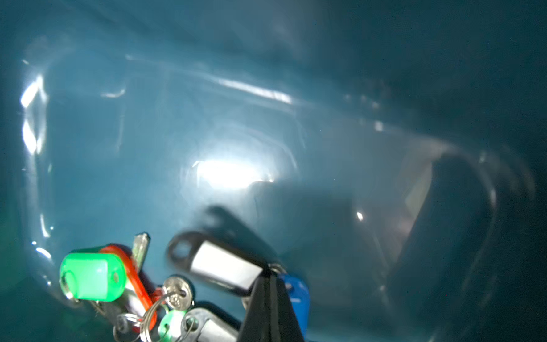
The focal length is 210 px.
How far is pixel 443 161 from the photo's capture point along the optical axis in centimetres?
9.4

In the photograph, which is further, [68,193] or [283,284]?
[68,193]

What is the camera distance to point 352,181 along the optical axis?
9.8 centimetres

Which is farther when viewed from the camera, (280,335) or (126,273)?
(126,273)

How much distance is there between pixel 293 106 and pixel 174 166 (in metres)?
0.07

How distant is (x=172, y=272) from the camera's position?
0.11 m

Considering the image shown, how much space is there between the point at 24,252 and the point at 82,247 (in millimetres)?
28

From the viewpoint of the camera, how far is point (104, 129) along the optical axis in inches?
4.26

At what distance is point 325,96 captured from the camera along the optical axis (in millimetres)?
91

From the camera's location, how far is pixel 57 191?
11.3cm

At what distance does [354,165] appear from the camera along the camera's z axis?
0.318 ft

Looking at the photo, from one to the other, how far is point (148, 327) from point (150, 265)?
3.0 centimetres

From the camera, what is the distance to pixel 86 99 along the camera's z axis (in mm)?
105

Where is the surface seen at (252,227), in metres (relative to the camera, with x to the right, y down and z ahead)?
(-0.011, 0.027, 0.106)

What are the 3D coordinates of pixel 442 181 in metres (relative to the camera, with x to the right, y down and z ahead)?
(0.076, 0.004, 0.095)

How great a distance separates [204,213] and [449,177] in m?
0.12

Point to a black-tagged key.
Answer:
(220,262)
